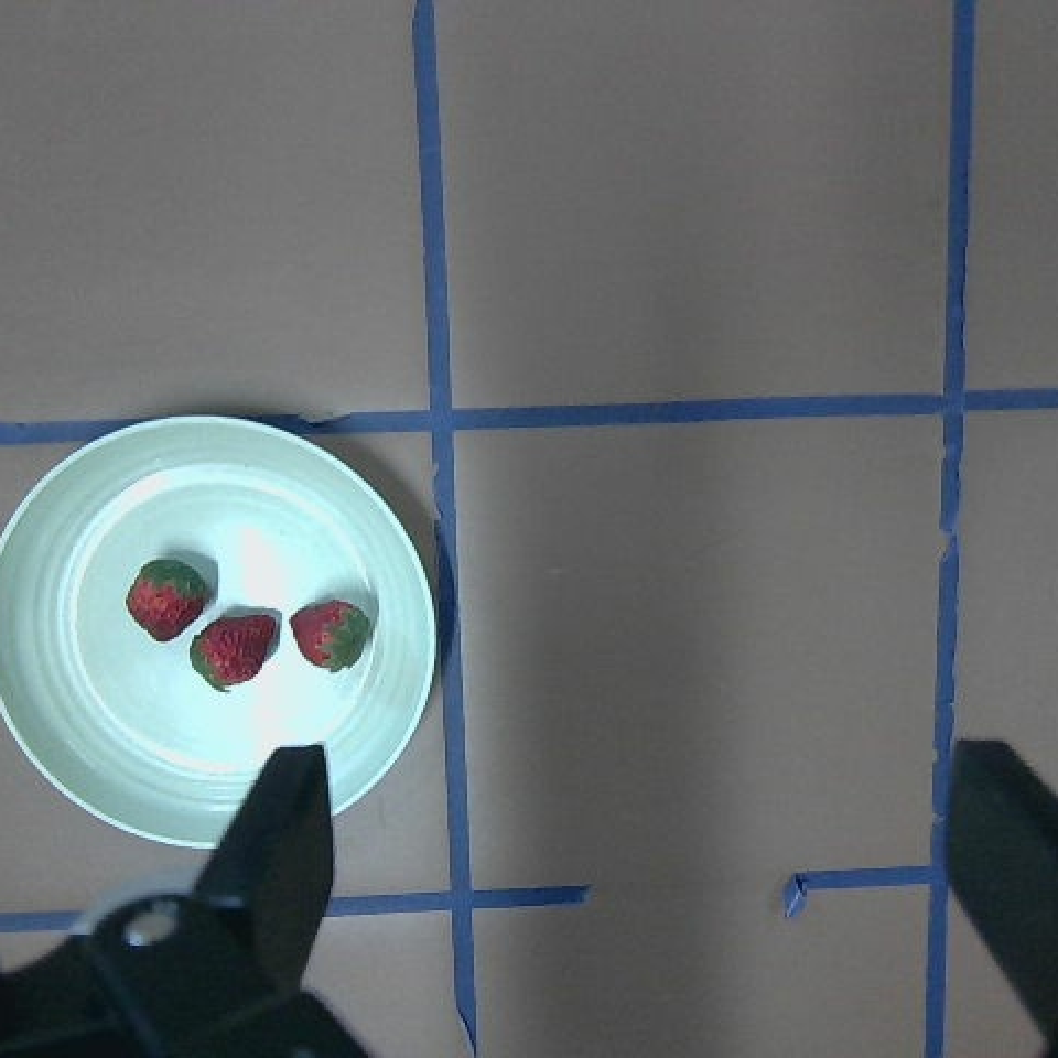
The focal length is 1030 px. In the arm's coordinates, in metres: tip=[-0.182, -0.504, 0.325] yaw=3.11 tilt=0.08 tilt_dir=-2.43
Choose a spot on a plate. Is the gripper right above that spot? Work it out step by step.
Plate: at (102, 728)
Spot straight below the gripper: (561, 505)
Offset right in the image ≈ -0.213 m
Offset up in the image ≈ -0.099 m
Image right, in the arm's axes = (cos(yaw), sin(yaw)) = (cos(3.11), sin(3.11)) = (-1.000, 0.032)
Image up, in the arm's axes = (-sin(yaw), cos(yaw)) = (-0.032, -1.000)
Move = offset right * image right + offset up * image up = -0.213 * (-1.000, 0.032) + (-0.099) * (-0.032, -1.000) = (0.216, 0.092) m
Target = tip + move = (-0.182, -0.504) + (0.216, 0.092) = (0.034, -0.412) m
Distance to move = sqrt(0.216^2 + 0.092^2) = 0.235 m
Lined up (within 0.02 m)? 0.235 >= 0.02, so no
